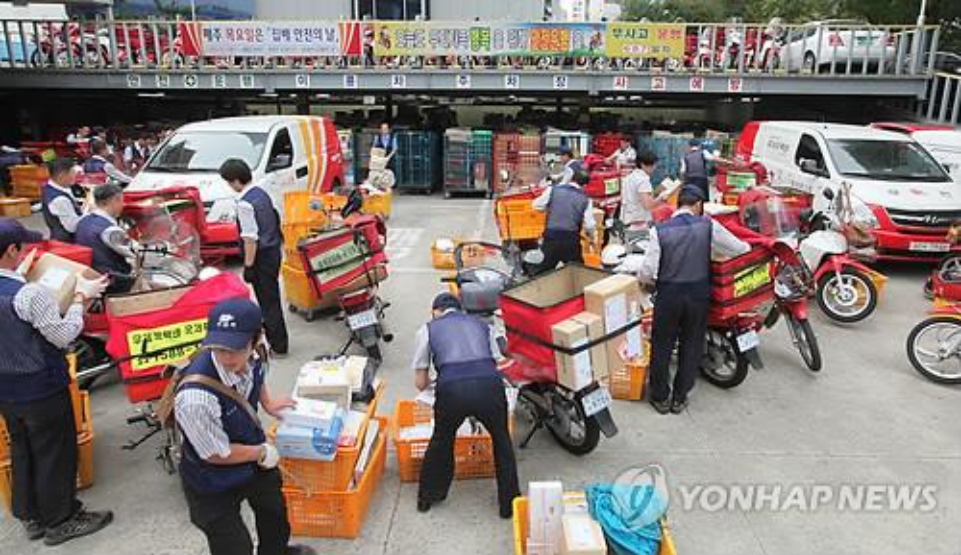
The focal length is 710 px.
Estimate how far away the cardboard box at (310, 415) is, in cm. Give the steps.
Opposite edges: (282, 411), (339, 418)
True span ≈ 30.8 cm
Span in pixels = √((339 - 282)² + (418 - 411)²) = 57 px
Depth = focal length × true span / span in pixels = 710 × 30.8 / 57 = 383.6 cm
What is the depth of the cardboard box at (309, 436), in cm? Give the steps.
Opposite edges: (275, 435), (341, 435)
True span ≈ 35.0 cm
Span in pixels = 341 - 275 = 66 px
Depth = focal length × true span / span in pixels = 710 × 35.0 / 66 = 376.5 cm
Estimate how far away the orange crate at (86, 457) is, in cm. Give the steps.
Opposite edges: (85, 431), (85, 489)
True span ≈ 36.4 cm
Span in pixels = 489 - 431 = 58 px
Depth = focal length × true span / span in pixels = 710 × 36.4 / 58 = 445.6 cm
